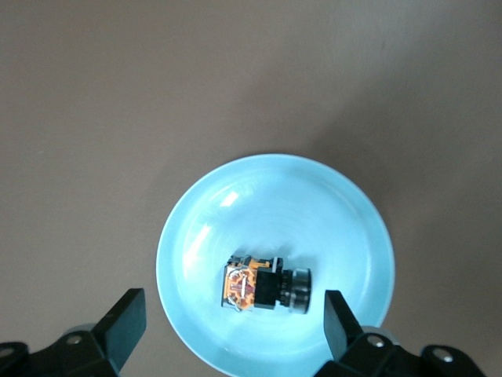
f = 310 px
the blue plate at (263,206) horizontal side vs hand: right
the blue plate up/down offset (gripper frame): up by 2 in
the blue plate forward offset from the jaw tips along the tool axis: 3 in
